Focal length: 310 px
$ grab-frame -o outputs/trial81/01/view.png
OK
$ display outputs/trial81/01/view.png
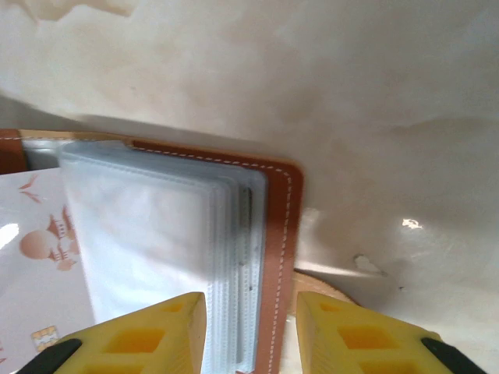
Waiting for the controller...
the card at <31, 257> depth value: 11 centimetres
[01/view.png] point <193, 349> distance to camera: 8 centimetres
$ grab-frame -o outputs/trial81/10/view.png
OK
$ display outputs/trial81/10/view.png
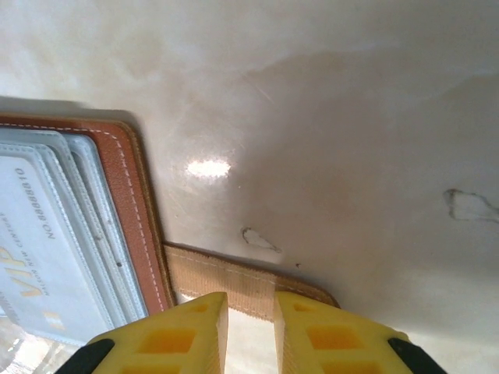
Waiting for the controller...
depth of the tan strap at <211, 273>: 10 centimetres
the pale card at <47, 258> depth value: 10 centimetres
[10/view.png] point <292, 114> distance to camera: 7 centimetres
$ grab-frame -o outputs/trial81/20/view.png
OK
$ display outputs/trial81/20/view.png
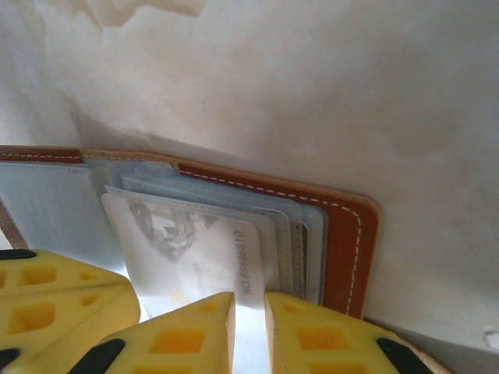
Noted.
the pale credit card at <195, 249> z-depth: 9 centimetres
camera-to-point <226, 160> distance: 9 centimetres
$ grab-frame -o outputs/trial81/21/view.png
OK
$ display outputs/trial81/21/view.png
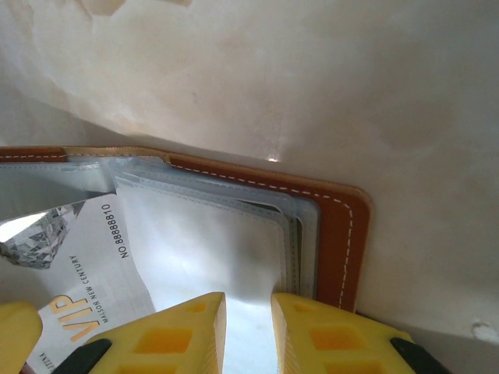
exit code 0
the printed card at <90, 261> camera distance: 10 centimetres
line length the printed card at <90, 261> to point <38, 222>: 2 centimetres
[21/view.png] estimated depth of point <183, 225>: 9 centimetres
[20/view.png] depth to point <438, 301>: 7 centimetres
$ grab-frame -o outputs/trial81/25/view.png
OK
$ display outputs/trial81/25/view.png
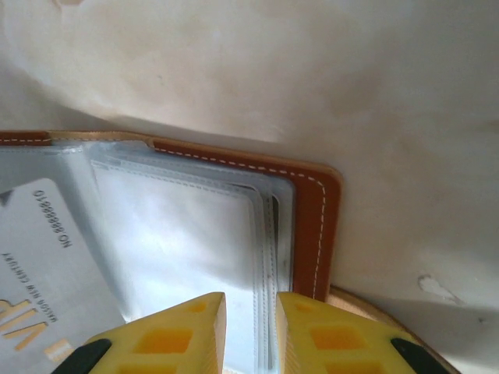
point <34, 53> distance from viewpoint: 10 centimetres
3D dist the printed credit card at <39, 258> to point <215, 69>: 9 centimetres
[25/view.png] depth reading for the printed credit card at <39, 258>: 10 centimetres
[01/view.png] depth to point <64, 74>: 10 centimetres
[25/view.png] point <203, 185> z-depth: 8 centimetres
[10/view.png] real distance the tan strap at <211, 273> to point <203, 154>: 4 centimetres
